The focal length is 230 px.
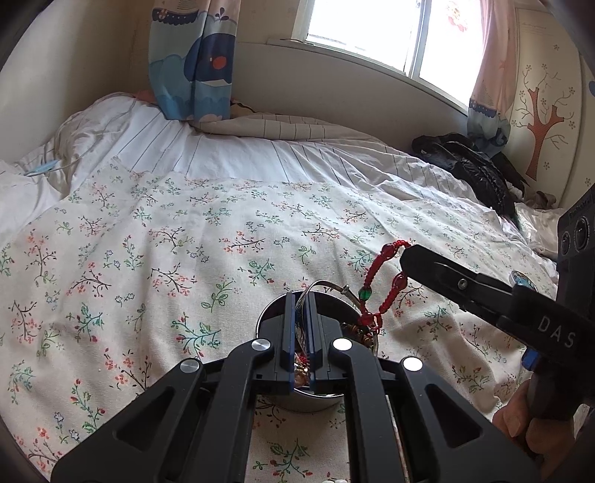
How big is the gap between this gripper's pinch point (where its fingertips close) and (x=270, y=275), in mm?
133

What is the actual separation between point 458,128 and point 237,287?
4.869ft

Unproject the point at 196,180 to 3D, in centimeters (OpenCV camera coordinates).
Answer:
(-21.4, -13.2, 45.1)

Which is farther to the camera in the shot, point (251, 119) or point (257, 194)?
point (251, 119)

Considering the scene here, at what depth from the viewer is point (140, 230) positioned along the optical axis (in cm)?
28.0

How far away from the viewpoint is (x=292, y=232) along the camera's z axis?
1.089 feet

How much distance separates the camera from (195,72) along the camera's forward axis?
0.59 m

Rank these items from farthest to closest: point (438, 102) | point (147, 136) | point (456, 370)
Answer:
point (438, 102) → point (147, 136) → point (456, 370)

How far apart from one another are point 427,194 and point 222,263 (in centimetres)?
62.8

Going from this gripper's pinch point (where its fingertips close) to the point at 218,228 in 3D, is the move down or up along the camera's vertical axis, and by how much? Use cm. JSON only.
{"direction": "up", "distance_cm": 5.4}

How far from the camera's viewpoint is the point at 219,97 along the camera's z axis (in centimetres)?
68.1

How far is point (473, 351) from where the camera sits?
0.17 m

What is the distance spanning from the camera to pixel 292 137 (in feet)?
2.47

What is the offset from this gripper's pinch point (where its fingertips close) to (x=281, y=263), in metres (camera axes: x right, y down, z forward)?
(-0.017, -0.009, 0.146)

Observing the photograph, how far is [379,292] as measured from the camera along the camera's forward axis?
0.26 metres

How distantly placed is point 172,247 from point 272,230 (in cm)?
14.0

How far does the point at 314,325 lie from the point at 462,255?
0.40 m

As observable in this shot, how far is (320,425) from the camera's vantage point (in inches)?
5.51

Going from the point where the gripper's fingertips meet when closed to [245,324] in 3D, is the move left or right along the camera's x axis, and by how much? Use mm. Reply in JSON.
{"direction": "left", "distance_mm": 46}

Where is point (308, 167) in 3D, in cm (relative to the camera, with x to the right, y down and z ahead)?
(3.5, -19.9, 58.7)

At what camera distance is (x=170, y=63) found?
51.3 centimetres

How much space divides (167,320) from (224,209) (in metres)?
0.21

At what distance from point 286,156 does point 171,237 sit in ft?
1.44

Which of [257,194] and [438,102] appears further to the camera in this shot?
[438,102]

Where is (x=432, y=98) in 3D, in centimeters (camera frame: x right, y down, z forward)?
(74.7, -78.2, 90.1)

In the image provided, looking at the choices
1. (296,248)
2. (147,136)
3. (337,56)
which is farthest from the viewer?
(337,56)

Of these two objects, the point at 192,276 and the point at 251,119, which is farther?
the point at 251,119
